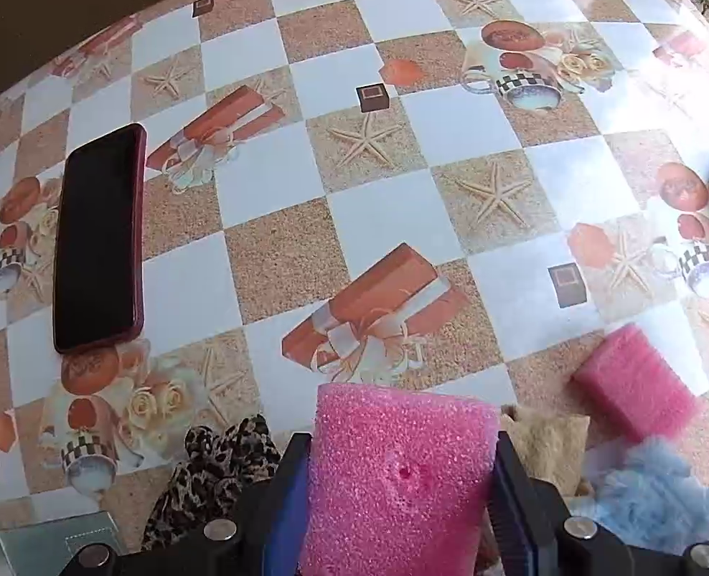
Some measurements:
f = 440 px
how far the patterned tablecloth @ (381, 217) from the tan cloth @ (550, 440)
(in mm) 155
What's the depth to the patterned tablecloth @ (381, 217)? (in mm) 259
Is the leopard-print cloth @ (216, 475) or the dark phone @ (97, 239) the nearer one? leopard-print cloth
